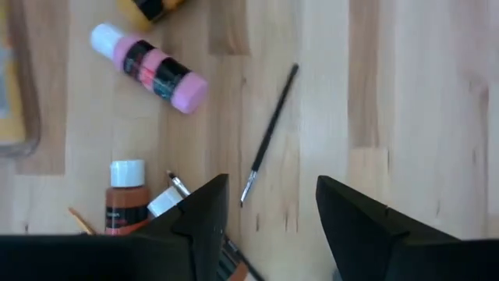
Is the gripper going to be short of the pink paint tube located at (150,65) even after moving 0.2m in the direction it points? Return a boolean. False
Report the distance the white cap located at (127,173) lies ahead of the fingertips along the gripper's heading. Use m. About 0.088m.
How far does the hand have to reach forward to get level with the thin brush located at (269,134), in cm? About 12.5cm.
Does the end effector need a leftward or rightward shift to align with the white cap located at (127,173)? Left.
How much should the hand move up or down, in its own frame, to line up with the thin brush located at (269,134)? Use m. 0.020m down.
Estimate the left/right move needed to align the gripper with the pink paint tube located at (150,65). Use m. 0.091m to the left.
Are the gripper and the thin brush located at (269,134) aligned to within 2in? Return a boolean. True
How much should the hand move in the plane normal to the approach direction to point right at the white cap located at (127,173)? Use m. 0.110m to the left / 0.041m down.
